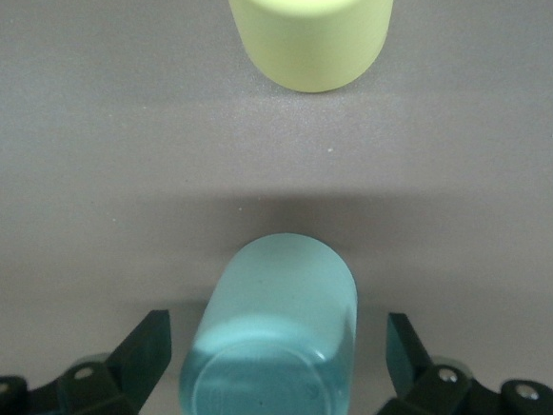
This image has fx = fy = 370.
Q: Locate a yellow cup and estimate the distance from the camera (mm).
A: (309, 15), 110 millimeters
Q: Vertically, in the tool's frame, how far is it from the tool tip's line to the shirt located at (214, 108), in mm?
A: not visible
